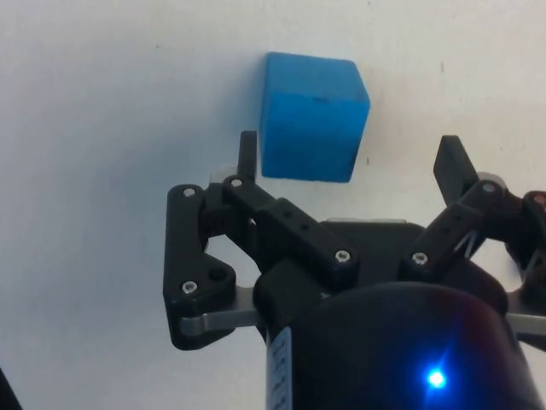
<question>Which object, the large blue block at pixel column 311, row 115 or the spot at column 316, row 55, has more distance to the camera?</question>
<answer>The spot at column 316, row 55</answer>
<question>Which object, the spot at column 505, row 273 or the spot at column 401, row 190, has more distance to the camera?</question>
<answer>The spot at column 505, row 273</answer>
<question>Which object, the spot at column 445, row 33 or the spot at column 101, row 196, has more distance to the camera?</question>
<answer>The spot at column 101, row 196</answer>
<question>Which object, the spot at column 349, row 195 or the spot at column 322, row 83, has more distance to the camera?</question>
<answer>The spot at column 349, row 195</answer>
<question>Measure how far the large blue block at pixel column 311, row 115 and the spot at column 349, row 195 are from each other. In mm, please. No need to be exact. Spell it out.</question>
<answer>One hundred twelve millimetres</answer>
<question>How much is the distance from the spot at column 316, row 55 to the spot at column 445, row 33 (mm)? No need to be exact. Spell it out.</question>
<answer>Seventy-one millimetres</answer>
